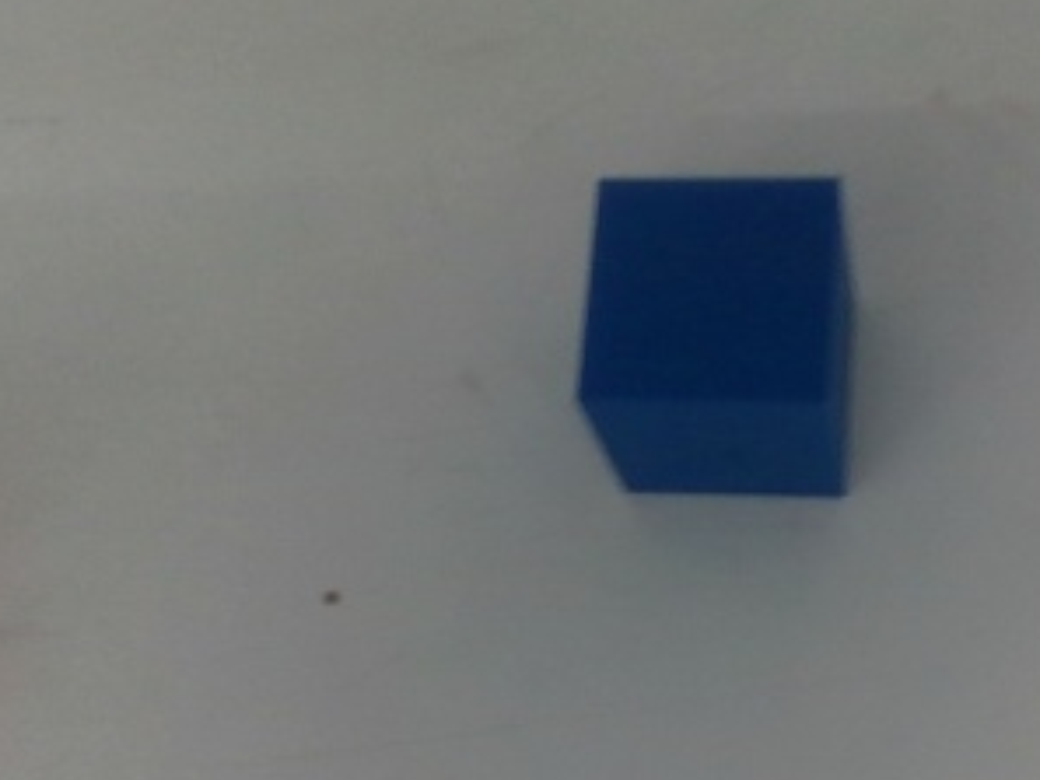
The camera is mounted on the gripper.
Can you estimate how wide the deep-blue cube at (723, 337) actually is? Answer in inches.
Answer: 2.1 in
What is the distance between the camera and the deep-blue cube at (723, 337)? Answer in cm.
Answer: 31.6 cm
